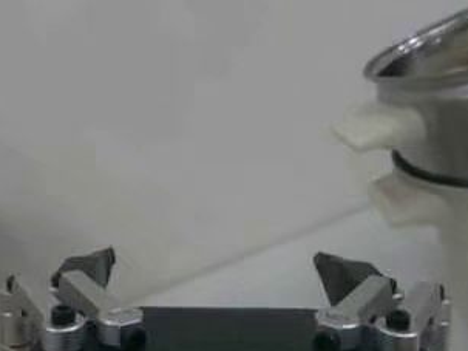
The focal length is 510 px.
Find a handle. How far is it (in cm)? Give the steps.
Pixel: (377, 126)
Opposite edges: (332, 132), (423, 119)
Apparent size = sqrt((423 - 332)^2 + (132 - 119)^2) = 92 px
Real size: about 6.5 cm
Depth = focal length * real size / apparent size = 510 * 6.5 / 92 = 36.0 cm
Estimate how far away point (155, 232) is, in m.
0.70
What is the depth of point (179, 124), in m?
0.67
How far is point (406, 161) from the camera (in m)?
0.37
